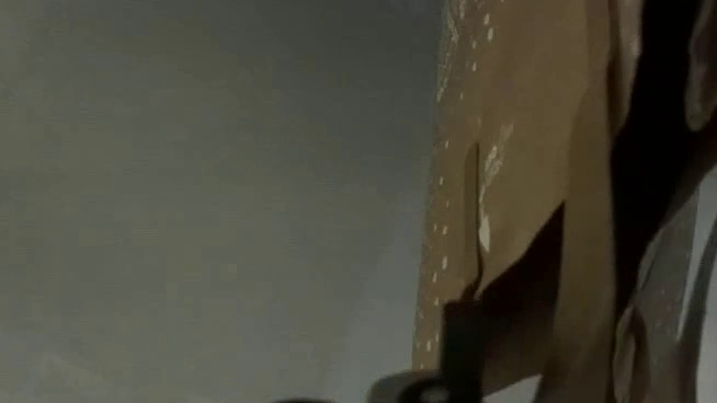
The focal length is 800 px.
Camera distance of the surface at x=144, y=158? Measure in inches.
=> 21.4 in, roughly.
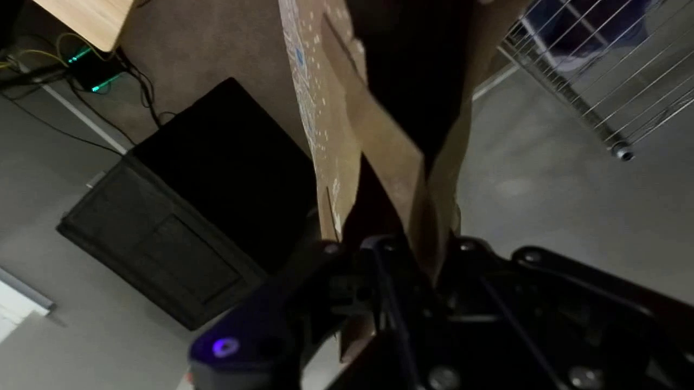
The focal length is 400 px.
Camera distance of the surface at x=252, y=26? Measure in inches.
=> 63.7 in, roughly.
